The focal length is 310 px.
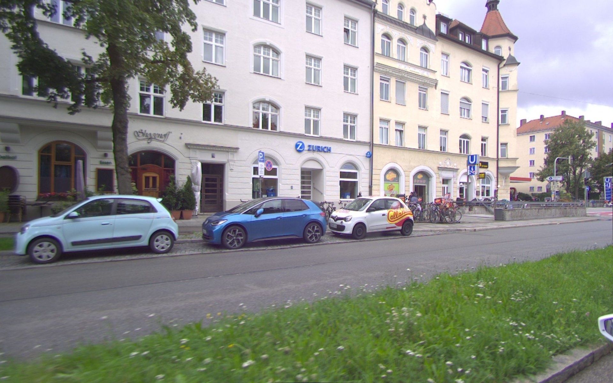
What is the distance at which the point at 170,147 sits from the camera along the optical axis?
17.6 metres

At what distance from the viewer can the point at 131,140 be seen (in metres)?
16.7

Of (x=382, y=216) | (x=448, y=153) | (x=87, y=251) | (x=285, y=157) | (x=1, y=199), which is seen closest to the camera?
(x=87, y=251)

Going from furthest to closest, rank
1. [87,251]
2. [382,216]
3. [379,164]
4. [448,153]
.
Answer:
[448,153] → [379,164] → [382,216] → [87,251]

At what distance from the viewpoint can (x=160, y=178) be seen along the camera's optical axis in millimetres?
17580

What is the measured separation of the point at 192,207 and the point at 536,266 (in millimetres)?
15379

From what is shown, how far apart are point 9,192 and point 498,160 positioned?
129 feet

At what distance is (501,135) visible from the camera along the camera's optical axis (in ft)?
111

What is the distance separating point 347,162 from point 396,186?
5.47 m

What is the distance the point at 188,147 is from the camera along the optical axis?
18.1 meters

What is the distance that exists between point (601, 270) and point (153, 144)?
18352 mm

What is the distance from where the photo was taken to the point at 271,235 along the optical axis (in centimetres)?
1007

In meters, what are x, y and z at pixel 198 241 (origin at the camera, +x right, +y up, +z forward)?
(-3.70, -1.55, 10.53)

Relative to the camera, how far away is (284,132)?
21149 mm

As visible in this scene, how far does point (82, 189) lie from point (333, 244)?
13238 millimetres

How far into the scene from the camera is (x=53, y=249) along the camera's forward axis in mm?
7429

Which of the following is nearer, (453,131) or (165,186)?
(165,186)

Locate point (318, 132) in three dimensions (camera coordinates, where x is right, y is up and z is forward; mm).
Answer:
(697, 4251, 22677)

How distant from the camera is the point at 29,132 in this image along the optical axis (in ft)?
47.9

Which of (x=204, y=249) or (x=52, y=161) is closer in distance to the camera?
(x=204, y=249)

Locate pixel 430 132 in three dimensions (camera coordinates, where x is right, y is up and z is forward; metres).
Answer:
(11.16, 5.42, 28.77)

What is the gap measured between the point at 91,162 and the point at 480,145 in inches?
1331
